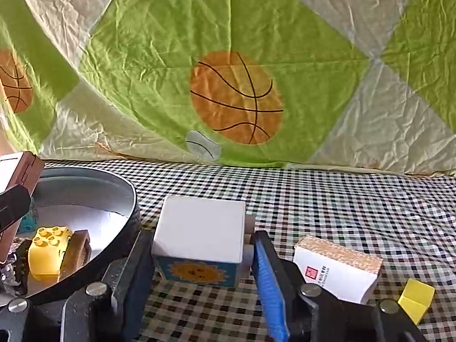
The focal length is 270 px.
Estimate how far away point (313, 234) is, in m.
0.30
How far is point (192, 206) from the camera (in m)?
0.12
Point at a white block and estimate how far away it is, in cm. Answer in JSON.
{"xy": [199, 230], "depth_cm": 11.3}
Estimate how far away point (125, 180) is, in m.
0.29
